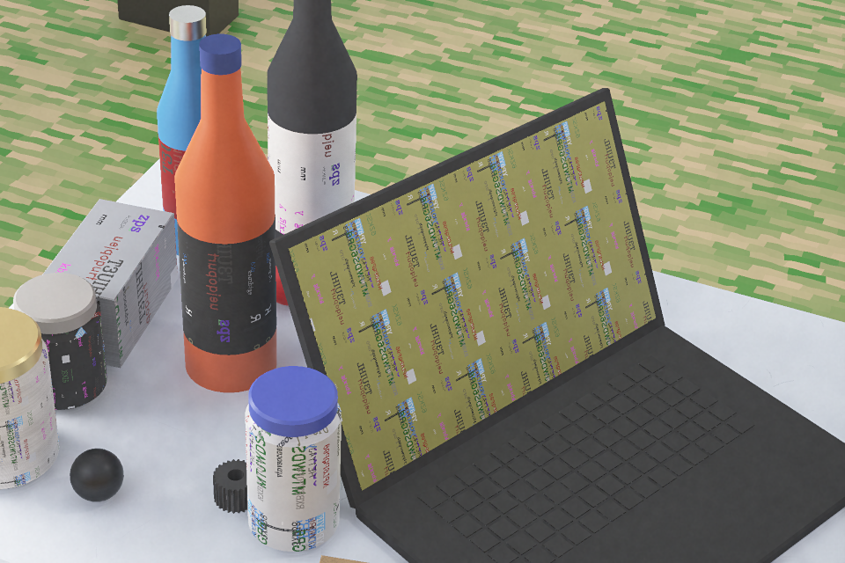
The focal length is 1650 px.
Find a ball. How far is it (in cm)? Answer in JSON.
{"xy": [97, 475], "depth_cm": 121.4}
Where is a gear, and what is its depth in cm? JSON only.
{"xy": [231, 486], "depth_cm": 122.5}
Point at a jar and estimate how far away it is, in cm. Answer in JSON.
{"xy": [293, 458], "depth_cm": 114.4}
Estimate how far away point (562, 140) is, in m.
1.332
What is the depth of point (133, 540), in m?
1.210
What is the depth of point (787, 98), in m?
3.477
